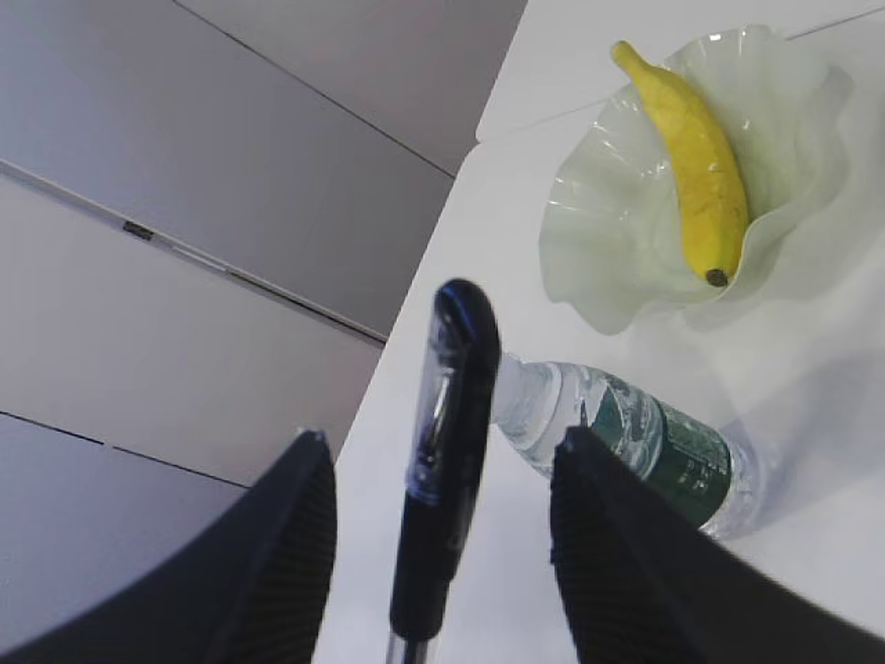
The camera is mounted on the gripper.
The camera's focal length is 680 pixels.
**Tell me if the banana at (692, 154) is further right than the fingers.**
yes

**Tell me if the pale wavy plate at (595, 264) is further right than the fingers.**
yes

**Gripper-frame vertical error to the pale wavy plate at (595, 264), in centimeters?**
down: 11.1 cm

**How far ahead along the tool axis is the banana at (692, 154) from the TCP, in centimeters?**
36.7 cm

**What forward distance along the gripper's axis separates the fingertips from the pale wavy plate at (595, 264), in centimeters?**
37.7 cm

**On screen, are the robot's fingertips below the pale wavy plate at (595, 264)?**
yes

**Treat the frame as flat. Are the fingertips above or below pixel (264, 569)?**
above

